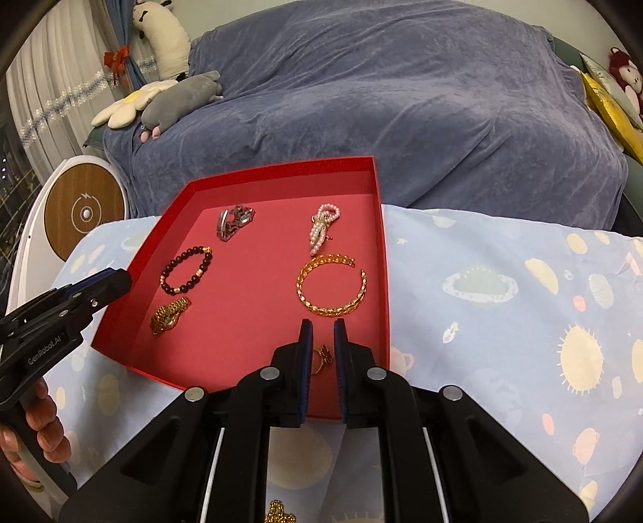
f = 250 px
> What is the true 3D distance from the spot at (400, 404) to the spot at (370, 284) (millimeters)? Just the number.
141
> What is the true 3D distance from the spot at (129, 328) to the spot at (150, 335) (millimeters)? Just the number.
26
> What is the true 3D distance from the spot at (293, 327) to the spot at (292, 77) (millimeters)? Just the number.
1057
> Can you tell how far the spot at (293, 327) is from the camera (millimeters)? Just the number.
186
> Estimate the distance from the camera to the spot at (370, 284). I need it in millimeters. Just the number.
199
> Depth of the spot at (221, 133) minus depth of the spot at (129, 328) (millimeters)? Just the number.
500
